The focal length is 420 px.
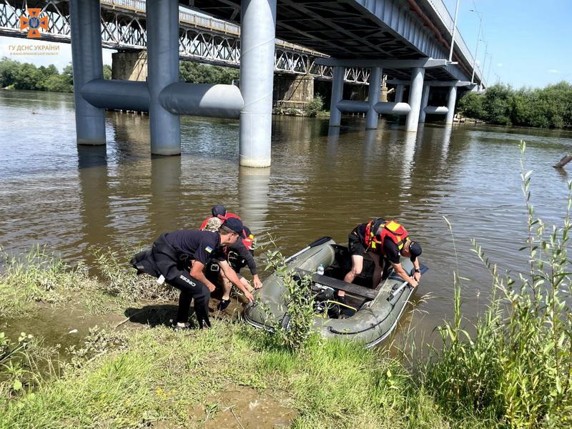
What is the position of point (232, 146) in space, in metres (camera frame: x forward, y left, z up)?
(20.80, 2.67, 3.42)

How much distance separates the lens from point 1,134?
19812mm

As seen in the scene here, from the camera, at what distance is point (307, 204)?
10.7 m

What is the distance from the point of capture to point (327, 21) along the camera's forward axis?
23891 millimetres

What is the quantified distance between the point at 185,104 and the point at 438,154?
14.0 m

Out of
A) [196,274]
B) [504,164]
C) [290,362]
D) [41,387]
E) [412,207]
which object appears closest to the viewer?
[41,387]

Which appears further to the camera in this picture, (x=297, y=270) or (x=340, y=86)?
(x=340, y=86)

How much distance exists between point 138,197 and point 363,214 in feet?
18.3

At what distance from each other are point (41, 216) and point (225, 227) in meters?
6.13

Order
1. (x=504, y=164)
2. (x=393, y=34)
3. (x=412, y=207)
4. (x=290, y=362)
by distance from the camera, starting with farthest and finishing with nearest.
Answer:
(x=393, y=34) > (x=504, y=164) > (x=412, y=207) > (x=290, y=362)

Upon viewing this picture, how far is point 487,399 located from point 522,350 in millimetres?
532

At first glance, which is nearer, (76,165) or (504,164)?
(76,165)

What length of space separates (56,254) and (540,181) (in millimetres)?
16377

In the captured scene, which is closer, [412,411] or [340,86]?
[412,411]

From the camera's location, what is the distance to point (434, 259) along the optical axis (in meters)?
7.66

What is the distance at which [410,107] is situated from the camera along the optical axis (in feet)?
119

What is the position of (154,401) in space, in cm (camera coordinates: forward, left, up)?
(301, 96, -136)

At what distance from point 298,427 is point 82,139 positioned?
1771cm

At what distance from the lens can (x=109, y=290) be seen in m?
5.17

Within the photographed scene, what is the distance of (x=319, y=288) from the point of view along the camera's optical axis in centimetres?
545

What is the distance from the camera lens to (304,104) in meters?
55.5

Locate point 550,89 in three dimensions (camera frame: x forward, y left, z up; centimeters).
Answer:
(5538, -3533, 1664)

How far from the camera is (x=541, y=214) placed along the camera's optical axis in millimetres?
11156
